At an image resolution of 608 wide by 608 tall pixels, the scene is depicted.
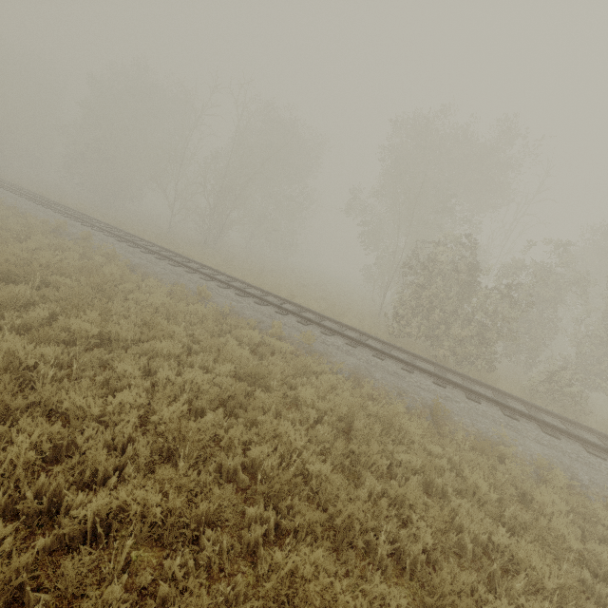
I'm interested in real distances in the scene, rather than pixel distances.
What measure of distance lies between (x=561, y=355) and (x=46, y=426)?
19.0m

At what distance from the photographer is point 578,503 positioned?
5895 millimetres

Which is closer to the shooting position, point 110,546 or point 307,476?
point 110,546

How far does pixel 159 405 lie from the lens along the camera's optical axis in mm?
4902

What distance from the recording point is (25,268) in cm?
807

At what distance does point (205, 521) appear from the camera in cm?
353

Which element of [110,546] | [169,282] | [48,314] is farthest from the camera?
[169,282]

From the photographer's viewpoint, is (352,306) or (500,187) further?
(500,187)

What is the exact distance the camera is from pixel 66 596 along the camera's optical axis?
2.63m

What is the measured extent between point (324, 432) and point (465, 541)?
2.53m

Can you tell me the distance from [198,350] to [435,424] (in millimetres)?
6263

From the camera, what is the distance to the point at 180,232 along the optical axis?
30938 millimetres

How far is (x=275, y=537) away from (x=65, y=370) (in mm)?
4423

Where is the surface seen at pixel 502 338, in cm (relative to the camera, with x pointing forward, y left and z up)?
(1299, -847, -148)

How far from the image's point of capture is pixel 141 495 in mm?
3109

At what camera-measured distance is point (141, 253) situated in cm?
1432

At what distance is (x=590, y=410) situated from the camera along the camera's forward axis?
12.6m

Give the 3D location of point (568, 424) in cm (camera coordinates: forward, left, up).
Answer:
(958, -834, -379)

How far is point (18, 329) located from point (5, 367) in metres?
1.77

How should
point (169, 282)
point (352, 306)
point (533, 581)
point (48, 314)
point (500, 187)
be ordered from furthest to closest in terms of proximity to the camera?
point (500, 187) > point (352, 306) > point (169, 282) > point (48, 314) > point (533, 581)

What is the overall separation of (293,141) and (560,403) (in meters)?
33.6

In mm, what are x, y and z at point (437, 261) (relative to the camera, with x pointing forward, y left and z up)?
(14883, -6534, 2070)

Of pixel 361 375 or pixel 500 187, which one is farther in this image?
pixel 500 187
